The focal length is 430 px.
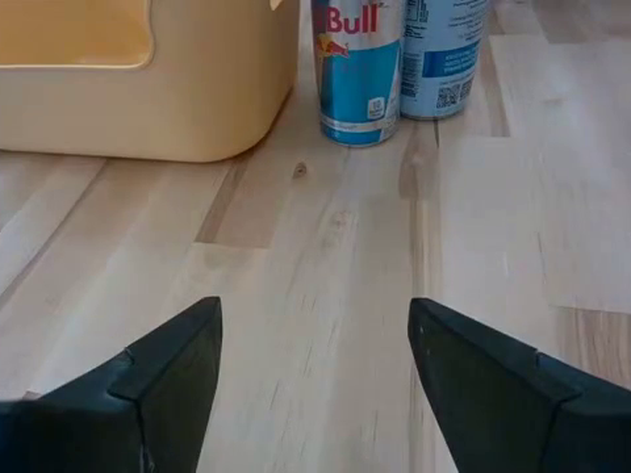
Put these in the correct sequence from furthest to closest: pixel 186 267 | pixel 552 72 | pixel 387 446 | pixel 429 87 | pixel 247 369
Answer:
pixel 552 72, pixel 429 87, pixel 186 267, pixel 247 369, pixel 387 446

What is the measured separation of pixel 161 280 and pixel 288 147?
125 millimetres

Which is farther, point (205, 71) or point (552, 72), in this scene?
point (552, 72)

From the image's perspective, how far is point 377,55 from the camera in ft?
0.79

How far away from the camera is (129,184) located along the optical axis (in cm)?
27.2

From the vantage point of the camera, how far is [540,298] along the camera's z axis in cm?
19.5

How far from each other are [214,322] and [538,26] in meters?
0.41

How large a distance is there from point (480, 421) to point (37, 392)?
0.18 metres

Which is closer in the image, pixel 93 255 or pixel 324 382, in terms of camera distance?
pixel 324 382

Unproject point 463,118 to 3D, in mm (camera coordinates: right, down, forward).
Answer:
(99, -79, 296)

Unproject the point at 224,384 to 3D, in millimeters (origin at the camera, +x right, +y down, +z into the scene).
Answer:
(-38, 62, 175)

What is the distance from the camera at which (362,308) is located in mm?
197

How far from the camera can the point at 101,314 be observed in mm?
202

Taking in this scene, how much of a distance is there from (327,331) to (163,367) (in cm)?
12.9

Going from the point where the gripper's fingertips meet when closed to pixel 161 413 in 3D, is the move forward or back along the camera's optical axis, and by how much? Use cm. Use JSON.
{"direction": "back", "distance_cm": 4.7}

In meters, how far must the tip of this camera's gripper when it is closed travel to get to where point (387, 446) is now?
0.08

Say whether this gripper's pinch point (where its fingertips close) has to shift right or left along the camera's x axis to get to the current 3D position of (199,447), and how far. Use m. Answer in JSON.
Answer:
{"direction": "left", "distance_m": 0.024}

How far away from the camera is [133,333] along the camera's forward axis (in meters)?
0.19

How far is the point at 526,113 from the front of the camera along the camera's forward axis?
295mm

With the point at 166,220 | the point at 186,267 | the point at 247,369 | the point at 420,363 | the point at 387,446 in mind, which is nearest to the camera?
the point at 420,363

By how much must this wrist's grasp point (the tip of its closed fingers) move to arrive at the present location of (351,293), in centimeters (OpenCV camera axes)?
(1.6, 0.7, 9.3)

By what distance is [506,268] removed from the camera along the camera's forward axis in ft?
0.68

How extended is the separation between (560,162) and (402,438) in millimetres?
189

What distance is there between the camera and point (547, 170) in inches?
10.01

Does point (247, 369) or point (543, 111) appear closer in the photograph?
point (247, 369)

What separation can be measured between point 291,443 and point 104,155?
0.24 meters

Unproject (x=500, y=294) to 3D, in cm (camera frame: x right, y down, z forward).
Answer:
(8.2, 2.6, 19.8)
